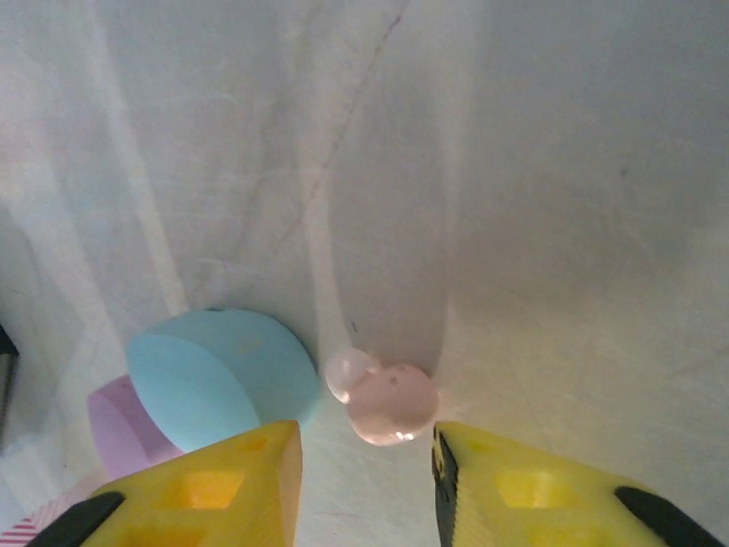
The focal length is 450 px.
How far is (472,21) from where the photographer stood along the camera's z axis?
0.07 meters

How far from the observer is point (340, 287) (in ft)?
0.34

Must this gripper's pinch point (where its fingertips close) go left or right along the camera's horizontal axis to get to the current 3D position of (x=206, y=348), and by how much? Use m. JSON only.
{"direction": "left", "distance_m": 0.038}

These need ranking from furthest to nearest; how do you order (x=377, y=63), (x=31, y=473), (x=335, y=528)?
(x=31, y=473) > (x=335, y=528) > (x=377, y=63)

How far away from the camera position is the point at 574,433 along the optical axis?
8.3cm

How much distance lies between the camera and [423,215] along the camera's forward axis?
0.09 metres

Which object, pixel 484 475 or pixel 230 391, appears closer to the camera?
pixel 484 475

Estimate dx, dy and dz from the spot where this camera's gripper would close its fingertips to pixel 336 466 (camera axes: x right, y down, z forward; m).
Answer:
(-0.008, 0.021, 0.039)

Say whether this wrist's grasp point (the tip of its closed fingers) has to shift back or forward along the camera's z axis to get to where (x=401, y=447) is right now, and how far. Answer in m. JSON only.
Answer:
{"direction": "forward", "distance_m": 0.019}

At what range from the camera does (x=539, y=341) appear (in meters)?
0.08

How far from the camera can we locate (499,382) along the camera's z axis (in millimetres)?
88

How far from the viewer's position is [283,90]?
3.66 inches

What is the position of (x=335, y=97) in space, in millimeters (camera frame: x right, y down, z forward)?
(-5, -34, 86)

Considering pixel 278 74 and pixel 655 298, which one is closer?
pixel 655 298

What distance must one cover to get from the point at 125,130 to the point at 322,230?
0.250 ft

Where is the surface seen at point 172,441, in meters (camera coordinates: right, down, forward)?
(-0.054, 0.048, 0.128)

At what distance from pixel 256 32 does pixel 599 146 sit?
7.0 cm

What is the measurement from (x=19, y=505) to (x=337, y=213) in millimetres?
801

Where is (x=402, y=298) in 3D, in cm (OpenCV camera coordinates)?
(0.9, 0.5, 9.5)

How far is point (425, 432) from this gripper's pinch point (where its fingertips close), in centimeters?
1.9

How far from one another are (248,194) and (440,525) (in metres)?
0.08

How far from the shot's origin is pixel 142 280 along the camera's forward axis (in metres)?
0.16

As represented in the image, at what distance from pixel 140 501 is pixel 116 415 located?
109 mm

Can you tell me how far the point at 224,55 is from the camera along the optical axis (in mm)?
99

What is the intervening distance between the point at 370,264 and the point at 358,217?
0.035 ft

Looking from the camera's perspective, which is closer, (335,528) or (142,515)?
(142,515)

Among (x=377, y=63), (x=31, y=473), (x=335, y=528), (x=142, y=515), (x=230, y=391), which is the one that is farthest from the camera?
(x=31, y=473)
